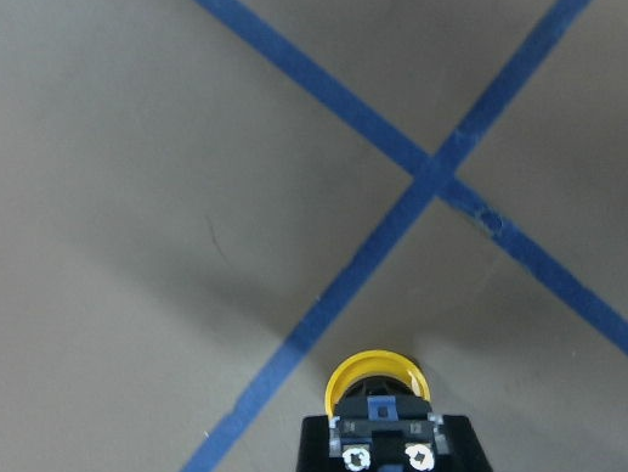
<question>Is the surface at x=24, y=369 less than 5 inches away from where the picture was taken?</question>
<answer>No.</answer>
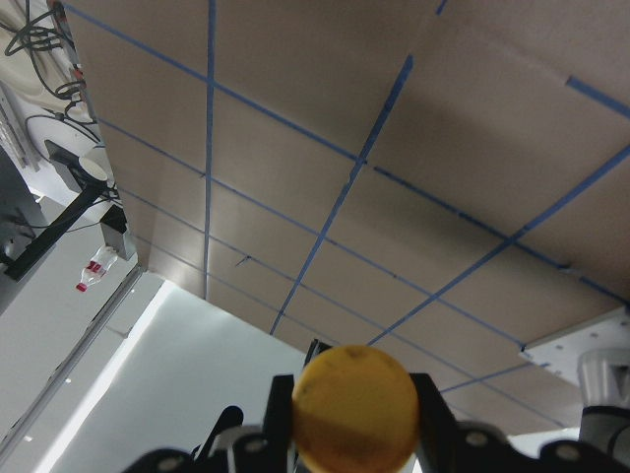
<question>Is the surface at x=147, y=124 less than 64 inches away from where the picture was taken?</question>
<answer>Yes.</answer>
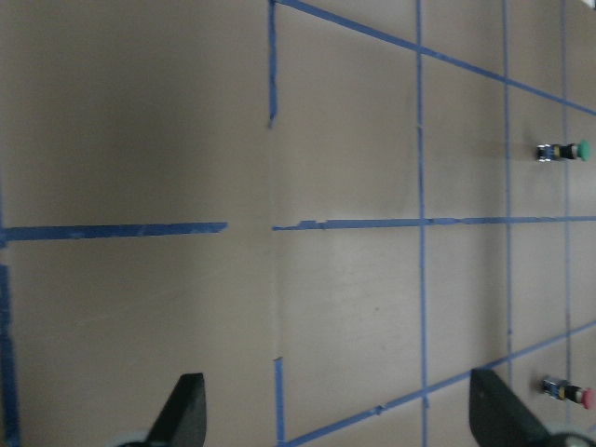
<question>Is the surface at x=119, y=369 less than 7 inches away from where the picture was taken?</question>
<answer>No.</answer>
